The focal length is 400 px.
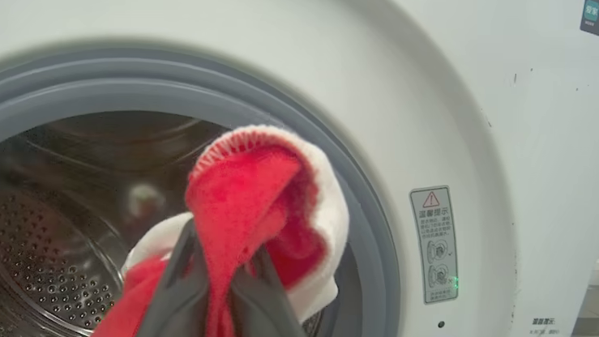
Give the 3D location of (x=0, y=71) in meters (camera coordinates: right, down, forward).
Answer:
(-0.123, -0.041, 0.144)

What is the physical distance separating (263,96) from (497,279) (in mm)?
172

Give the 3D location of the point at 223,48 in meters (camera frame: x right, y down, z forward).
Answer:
(-0.034, -0.053, 0.174)

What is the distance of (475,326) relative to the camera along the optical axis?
0.249 metres

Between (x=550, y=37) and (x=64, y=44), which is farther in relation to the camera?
(x=550, y=37)

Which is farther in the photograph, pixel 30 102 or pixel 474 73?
pixel 474 73

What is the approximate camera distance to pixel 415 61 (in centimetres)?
20.1

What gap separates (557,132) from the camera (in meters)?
0.223

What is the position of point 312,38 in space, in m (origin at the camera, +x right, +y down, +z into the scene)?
(0.005, -0.058, 0.186)

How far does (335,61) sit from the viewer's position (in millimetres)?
191

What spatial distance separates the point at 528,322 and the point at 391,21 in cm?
19.6

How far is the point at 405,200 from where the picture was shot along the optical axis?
0.709ft

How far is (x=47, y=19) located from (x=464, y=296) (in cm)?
25.6

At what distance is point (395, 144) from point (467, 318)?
0.386ft

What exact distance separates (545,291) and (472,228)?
0.217 feet

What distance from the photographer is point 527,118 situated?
0.221 m

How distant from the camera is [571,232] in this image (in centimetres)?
24.1

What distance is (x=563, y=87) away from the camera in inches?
8.65

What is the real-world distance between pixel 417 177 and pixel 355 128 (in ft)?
0.141

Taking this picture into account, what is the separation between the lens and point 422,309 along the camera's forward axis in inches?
9.30

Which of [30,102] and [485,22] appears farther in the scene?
[485,22]
